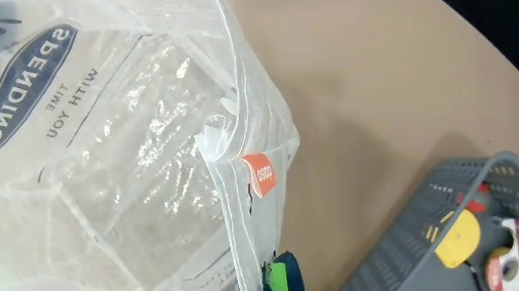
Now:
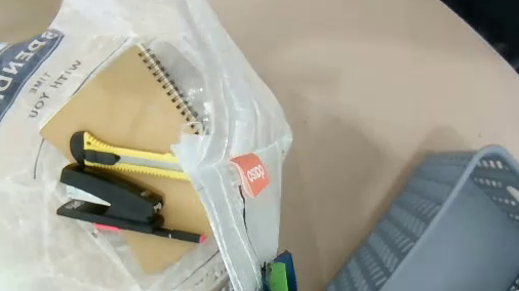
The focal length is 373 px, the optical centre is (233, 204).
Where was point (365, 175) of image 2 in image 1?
[376, 181]
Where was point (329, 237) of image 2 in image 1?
[341, 243]
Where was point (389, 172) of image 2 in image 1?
[400, 178]
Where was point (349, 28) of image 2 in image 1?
[360, 35]
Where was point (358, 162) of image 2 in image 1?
[369, 168]
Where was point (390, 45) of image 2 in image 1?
[401, 52]
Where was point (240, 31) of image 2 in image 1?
[252, 37]
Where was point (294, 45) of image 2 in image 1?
[306, 52]
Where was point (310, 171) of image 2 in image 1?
[322, 177]
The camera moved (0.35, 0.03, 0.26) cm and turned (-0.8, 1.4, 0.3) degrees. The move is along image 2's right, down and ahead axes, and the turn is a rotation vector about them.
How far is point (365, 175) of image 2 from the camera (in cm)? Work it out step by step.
In image 1: (376, 181)
Lens distortion: too large to triangulate
Estimated depth ~ 36.8 cm
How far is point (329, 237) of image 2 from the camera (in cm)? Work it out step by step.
In image 1: (341, 243)
Lens distortion: small
Without the rotation = (341, 243) rotated by (0.8, -1.4, -0.3) degrees = (331, 237)
Shift in x = 331 - 329 = 2 px, too small to triangulate
Estimated depth ~ 37.9 cm
